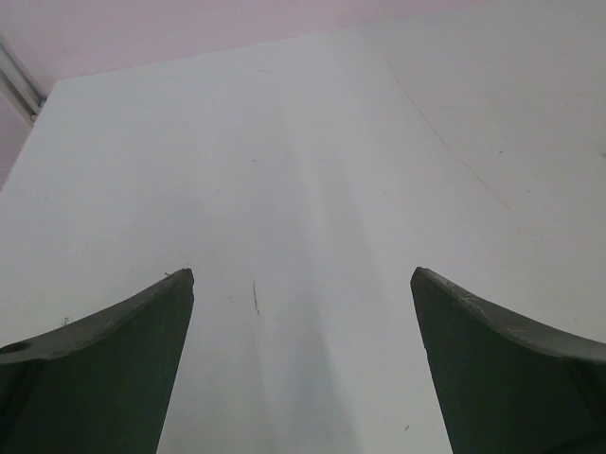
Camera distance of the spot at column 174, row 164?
36.2 cm
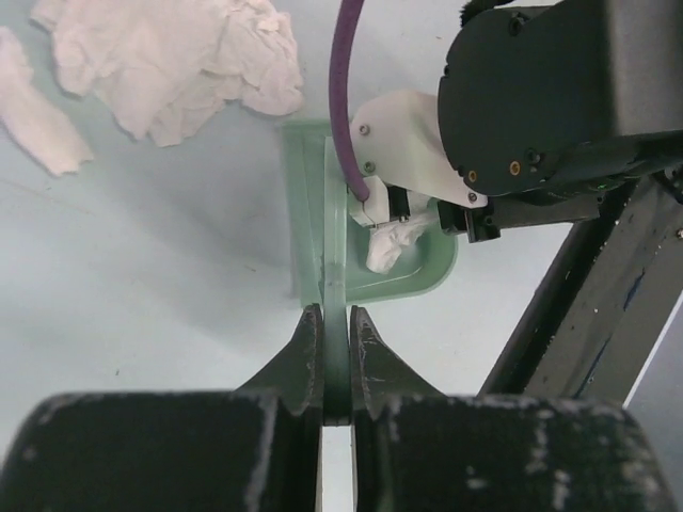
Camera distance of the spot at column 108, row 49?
27.5 cm
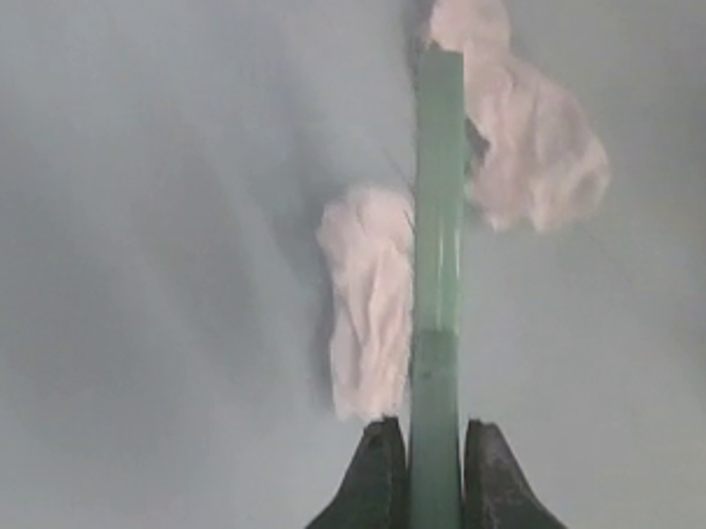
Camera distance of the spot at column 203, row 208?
40.0 cm
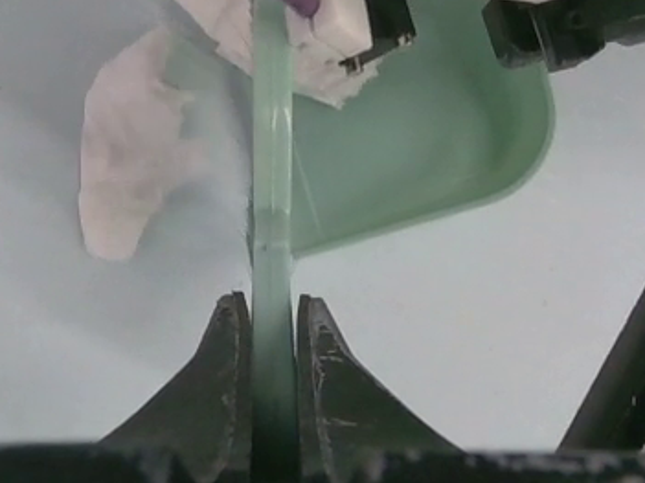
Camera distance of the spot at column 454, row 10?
32.5 cm
